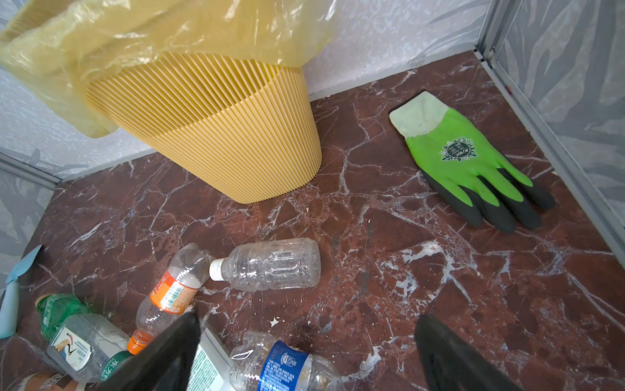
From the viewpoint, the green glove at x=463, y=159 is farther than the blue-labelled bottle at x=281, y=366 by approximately 6.9 centimetres.
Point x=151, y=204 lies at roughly 49.6 centimetres from the camera.
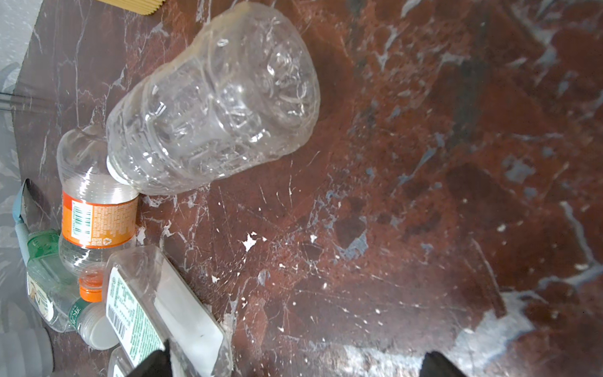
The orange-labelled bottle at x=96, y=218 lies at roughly 23.0 centimetres from the camera.
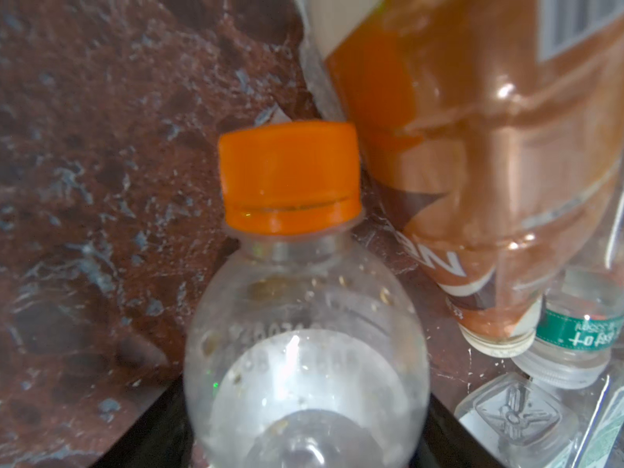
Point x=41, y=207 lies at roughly 6.5 centimetres from the camera.
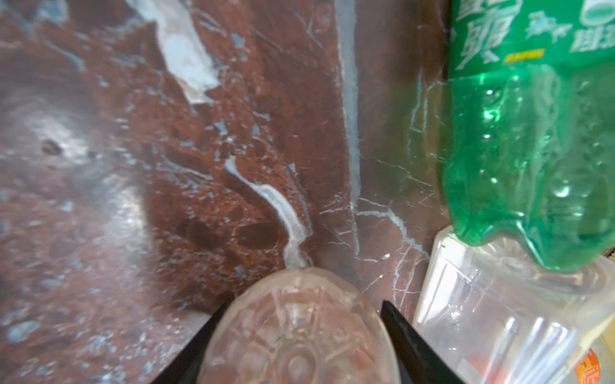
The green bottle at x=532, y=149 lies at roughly 7.4 centimetres from the camera.
